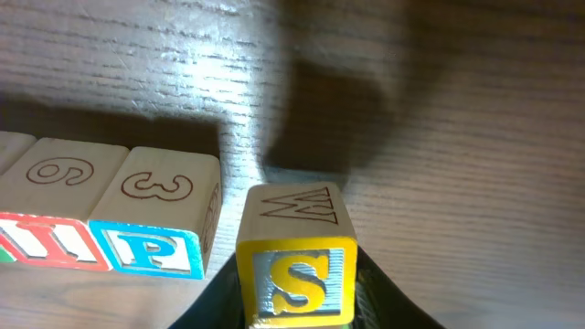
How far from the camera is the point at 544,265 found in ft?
0.470

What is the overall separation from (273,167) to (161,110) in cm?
4.0

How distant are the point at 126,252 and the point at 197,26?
0.223ft

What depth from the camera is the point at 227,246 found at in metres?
0.141

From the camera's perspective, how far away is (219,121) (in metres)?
0.091

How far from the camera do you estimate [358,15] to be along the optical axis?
0.069 m

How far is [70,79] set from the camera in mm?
83

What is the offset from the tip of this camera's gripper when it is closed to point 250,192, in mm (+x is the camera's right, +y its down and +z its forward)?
(-12, -25, 2)

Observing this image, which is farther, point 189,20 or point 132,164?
point 132,164

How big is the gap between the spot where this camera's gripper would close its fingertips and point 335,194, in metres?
0.029

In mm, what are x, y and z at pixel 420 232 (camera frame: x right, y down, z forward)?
(56, 30, 128)

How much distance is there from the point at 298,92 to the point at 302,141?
0.018m

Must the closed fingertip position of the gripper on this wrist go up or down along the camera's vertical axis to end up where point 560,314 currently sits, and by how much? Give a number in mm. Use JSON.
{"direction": "down", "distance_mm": 59}

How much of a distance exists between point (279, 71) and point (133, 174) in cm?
5.4

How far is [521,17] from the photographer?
6.8 cm

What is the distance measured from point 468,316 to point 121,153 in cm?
22.1

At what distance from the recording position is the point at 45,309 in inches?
8.24

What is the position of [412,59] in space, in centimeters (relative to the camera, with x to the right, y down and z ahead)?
(3.2, -2.6, 7.6)

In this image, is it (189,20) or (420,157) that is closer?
(189,20)

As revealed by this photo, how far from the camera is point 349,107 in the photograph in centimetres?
8.6

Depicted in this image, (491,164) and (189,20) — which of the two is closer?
(189,20)

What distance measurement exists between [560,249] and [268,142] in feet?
0.469

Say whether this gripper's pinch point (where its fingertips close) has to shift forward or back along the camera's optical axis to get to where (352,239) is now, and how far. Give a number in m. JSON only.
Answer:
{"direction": "back", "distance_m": 0.019}

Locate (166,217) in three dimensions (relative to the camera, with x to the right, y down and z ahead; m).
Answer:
(-0.034, 0.015, 0.081)

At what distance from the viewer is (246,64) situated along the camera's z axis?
78 mm
